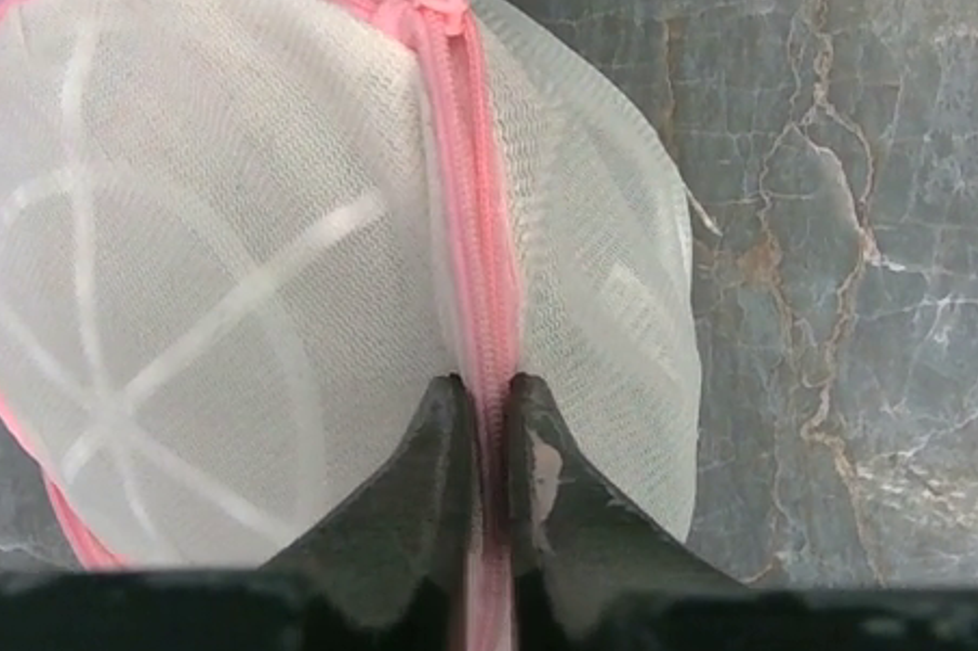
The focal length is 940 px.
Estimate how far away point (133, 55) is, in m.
0.153
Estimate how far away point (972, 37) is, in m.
0.226
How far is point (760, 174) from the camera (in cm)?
24.0
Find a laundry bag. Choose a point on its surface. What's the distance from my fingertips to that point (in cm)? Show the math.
Where the fingertips would meet: pixel (491, 397), depth ≈ 14.9 cm
Laundry bag: pixel (295, 195), depth ≈ 14.7 cm
Forward = object depth - fingertip depth = 14.7 - 14.9 = -0.2 cm
Right of the fingertips ≈ -3.1 cm
Down from the fingertips ≈ -3.2 cm
Straight-line distance = sqrt(forward^2 + right^2 + down^2) = sqrt((-0.2)^2 + (-3.1)^2 + (-3.2)^2) = 4.5 cm
